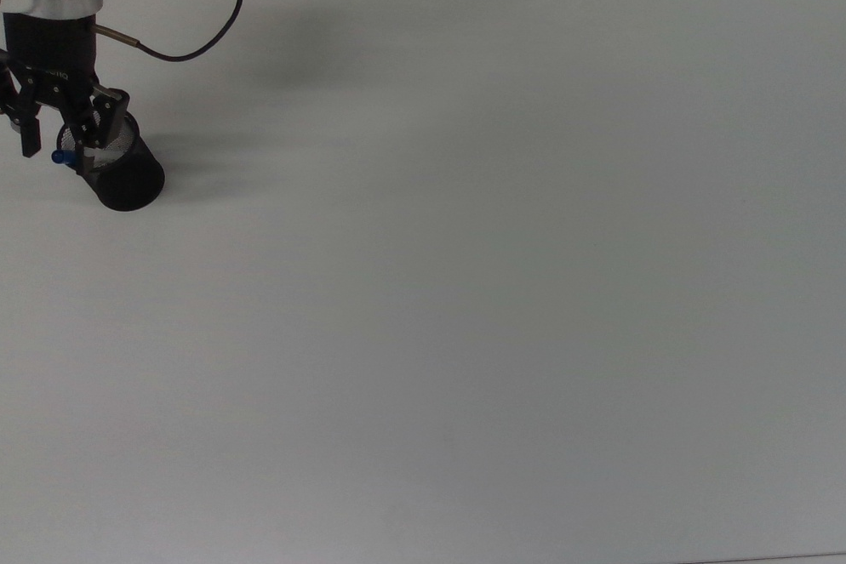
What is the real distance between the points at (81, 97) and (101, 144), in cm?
4.9
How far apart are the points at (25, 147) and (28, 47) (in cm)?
14.0
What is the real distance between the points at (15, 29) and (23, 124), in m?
0.13
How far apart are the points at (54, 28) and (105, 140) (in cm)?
12.0
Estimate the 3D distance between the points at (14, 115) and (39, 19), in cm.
12.7
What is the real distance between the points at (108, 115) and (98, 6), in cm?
10.2
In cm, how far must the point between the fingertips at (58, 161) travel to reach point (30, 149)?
2.7
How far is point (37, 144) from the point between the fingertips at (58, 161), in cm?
2.8
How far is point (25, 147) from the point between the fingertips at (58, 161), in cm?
3.2
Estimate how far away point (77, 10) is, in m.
0.66
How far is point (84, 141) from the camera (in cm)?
75.4
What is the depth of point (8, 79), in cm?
74.6
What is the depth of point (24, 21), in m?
0.66
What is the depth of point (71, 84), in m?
0.72
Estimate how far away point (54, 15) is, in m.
0.65
